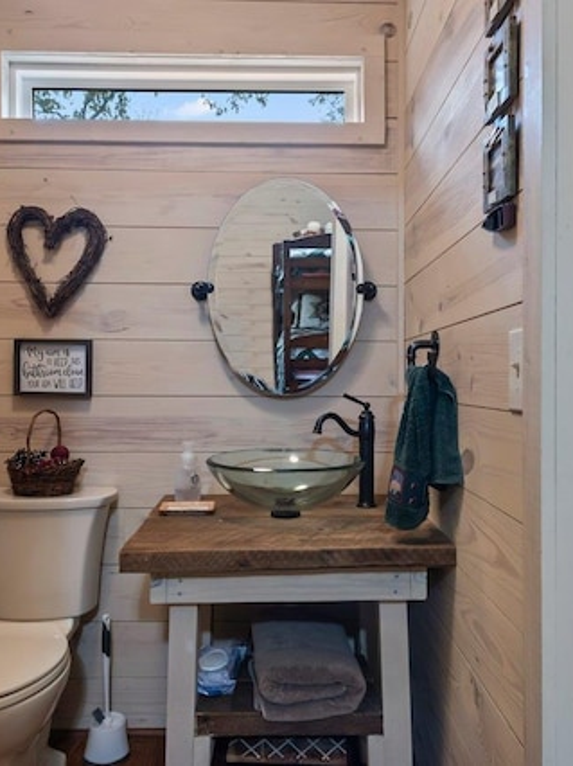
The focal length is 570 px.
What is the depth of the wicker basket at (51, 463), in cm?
173.7
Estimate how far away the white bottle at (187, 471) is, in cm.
180.5
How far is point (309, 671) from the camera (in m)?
1.376
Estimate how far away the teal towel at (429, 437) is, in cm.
127.4
